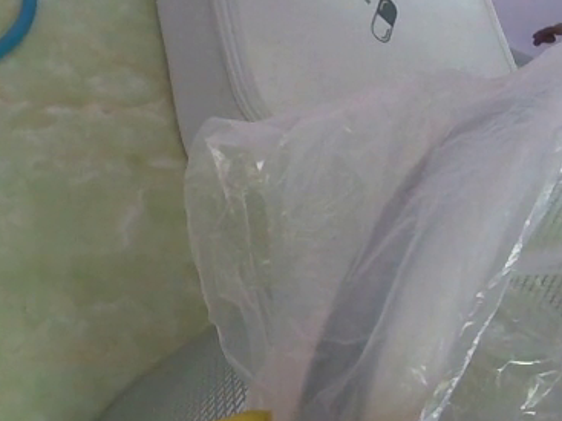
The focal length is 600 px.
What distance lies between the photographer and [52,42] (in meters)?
0.387

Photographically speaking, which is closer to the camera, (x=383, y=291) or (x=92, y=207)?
(x=383, y=291)

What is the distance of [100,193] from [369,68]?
189 mm

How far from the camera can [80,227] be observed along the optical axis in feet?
1.162

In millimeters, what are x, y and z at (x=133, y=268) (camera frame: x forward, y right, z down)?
(361, -88, 35)

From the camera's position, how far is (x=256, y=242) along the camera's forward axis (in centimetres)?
13.7

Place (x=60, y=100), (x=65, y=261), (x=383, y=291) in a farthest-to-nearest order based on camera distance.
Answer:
(x=60, y=100), (x=65, y=261), (x=383, y=291)

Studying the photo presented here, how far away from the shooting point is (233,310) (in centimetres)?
14.0

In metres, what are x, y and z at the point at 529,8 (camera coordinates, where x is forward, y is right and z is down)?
(0.626, 0.261, -0.212)

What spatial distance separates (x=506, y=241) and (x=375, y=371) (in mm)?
28

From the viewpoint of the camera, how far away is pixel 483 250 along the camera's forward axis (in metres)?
0.083

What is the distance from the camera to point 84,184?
1.197 feet

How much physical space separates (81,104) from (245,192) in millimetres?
274

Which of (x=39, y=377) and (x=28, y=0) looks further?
(x=28, y=0)

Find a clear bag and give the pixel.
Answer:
(446, 248)

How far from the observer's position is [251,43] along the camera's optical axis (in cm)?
34.9

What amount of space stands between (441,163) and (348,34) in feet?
1.041

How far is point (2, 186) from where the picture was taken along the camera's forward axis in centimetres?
34.0
